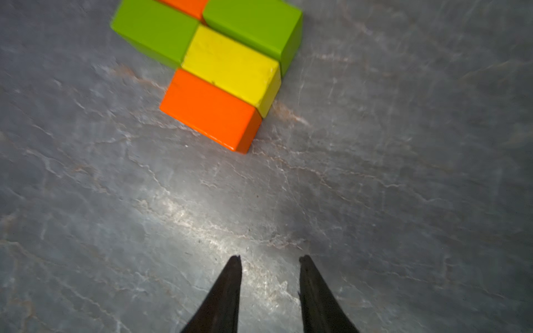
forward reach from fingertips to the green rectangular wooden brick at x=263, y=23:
0.078 m
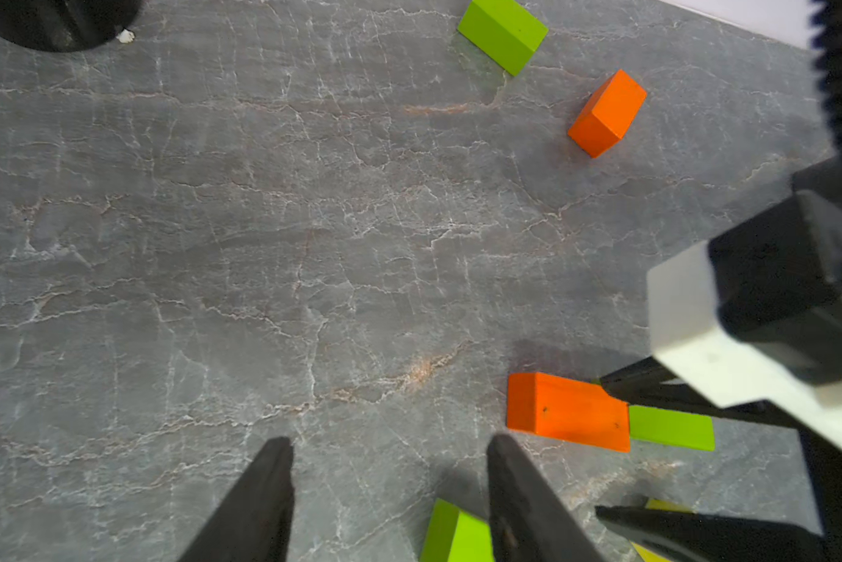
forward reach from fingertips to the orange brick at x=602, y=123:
0.241 m
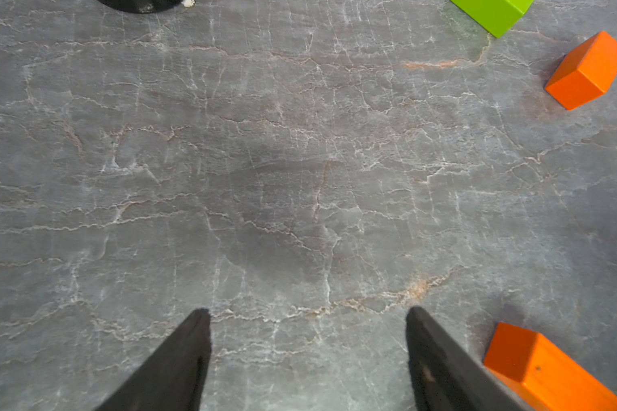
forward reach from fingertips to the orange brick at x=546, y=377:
0.023 m
